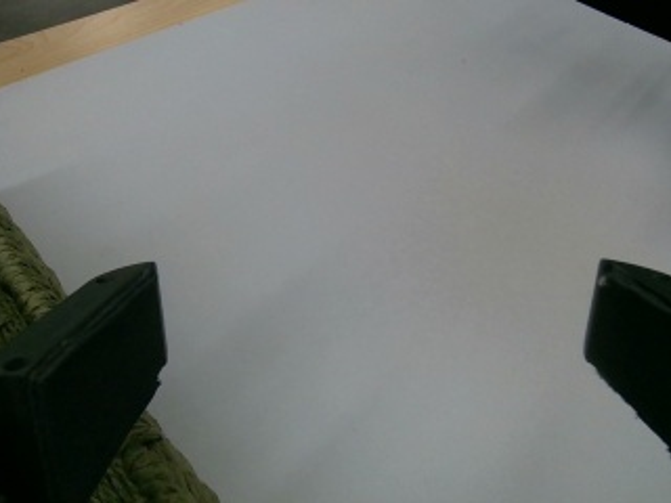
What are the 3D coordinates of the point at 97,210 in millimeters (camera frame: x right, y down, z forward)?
(-148, -25, 280)

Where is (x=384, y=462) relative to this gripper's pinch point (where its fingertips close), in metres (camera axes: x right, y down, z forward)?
(0.015, 0.091, 0.099)

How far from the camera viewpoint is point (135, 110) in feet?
1.108

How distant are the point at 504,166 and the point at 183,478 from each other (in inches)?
12.40

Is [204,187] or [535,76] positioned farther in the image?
[535,76]

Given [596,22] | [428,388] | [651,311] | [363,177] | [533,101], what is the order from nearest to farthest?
1. [651,311]
2. [428,388]
3. [363,177]
4. [533,101]
5. [596,22]

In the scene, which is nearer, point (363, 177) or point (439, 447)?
point (439, 447)

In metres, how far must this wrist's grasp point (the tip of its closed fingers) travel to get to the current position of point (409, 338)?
0.148

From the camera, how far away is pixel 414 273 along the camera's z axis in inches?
10.96

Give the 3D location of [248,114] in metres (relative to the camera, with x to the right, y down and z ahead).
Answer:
(-0.067, -0.106, 0.349)

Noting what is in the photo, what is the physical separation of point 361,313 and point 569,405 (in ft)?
0.390

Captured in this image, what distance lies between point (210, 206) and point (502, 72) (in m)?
0.302

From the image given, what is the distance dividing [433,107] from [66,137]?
28.0 centimetres

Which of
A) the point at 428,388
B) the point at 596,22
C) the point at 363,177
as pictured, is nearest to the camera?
the point at 428,388

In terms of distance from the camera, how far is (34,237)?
0.263 metres

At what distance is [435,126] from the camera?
14.36 inches

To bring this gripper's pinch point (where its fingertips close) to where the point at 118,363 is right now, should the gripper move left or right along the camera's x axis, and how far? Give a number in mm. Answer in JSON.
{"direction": "left", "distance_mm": 43}

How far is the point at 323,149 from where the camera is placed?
1.096 ft

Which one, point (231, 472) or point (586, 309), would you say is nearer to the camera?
point (231, 472)

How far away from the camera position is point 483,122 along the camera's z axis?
0.375 metres

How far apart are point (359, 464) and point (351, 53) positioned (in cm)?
34.5

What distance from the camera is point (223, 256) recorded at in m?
0.270

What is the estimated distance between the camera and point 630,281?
0.266 feet

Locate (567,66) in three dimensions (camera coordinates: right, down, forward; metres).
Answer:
(0.224, -0.180, 0.442)

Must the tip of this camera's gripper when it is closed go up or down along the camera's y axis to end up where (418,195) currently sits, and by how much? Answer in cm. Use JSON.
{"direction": "up", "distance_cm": 4.6}

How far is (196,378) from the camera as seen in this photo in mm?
226

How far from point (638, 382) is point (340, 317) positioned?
0.183 m
